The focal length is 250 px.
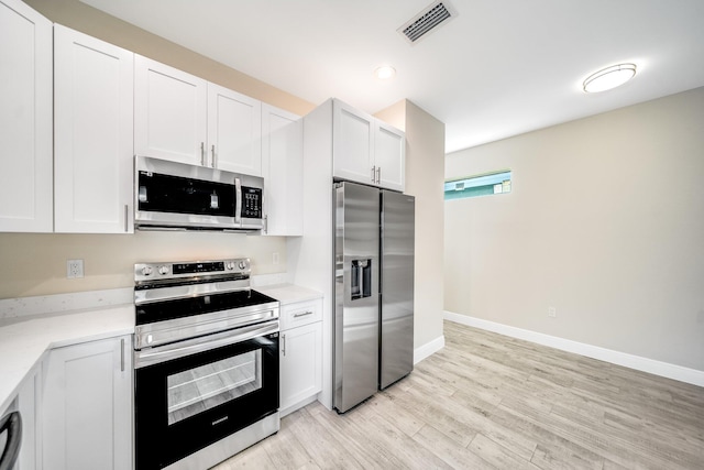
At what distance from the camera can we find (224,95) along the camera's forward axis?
1956 millimetres

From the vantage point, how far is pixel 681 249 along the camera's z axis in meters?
2.61

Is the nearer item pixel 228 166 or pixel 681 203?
pixel 228 166

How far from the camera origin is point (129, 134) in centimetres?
159

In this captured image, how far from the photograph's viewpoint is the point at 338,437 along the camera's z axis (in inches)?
72.4

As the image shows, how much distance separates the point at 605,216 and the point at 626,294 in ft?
3.00

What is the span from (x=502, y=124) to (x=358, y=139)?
228 centimetres

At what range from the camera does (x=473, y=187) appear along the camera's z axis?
4.14 metres

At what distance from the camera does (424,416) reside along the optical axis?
2.07 m

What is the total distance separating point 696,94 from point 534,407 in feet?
11.3

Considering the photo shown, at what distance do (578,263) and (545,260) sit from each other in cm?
34

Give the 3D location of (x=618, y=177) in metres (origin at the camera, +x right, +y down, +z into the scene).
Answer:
(3.09, -0.66, 2.94)

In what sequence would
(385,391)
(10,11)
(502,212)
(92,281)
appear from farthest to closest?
(502,212), (385,391), (92,281), (10,11)

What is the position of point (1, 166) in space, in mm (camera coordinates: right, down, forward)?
(-1670, -325, 1209)

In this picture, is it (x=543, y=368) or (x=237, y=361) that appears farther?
(x=543, y=368)

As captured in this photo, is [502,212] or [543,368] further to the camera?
[502,212]

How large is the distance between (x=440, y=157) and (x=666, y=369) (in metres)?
3.28

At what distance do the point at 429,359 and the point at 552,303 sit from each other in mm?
1867

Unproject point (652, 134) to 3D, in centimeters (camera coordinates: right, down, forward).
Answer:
(325, -108, 274)

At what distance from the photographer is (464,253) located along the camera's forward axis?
13.9ft

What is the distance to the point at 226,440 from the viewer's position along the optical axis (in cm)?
162

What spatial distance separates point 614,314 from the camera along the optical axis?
2957 millimetres

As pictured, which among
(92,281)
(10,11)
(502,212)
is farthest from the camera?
(502,212)
